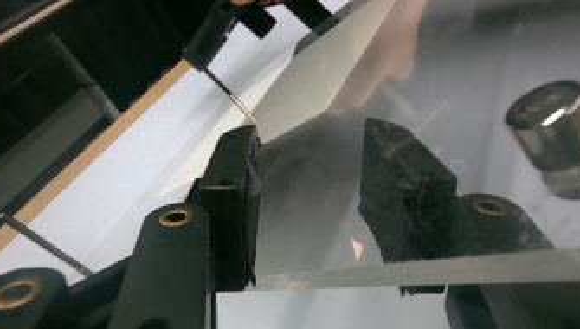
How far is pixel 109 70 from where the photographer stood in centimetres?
208.0

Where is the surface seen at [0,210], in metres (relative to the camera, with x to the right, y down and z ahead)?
(-1.178, 0.187, 1.516)

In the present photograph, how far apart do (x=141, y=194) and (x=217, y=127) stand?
9.7 centimetres

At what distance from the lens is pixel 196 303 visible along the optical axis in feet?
0.195

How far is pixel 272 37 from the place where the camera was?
509 millimetres

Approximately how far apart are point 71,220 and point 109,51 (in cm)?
201.0

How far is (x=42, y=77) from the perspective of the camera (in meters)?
1.642

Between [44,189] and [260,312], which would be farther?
[44,189]

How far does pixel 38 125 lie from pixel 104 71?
0.535m

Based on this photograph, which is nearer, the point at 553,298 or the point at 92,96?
the point at 553,298

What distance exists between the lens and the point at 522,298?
5.9cm

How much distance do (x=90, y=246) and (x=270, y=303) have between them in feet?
0.611

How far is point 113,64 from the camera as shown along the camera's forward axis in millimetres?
2098

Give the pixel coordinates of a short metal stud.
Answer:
[561, 141]

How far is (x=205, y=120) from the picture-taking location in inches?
15.83

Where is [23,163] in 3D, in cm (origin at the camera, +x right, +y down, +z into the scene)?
(-112.9, -0.3, 158.5)

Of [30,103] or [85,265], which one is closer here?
[85,265]

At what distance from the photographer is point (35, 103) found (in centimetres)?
163.5
